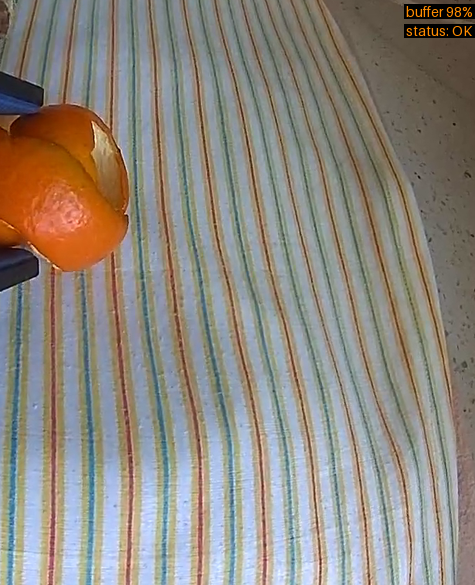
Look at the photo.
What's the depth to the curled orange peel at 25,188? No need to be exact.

10cm

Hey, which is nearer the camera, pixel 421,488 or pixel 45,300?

pixel 45,300

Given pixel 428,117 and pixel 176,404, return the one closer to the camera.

pixel 176,404

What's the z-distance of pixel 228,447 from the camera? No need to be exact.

13cm

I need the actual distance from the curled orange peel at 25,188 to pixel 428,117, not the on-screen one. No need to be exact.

27cm

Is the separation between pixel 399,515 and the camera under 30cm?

yes

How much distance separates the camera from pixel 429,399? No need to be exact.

17cm

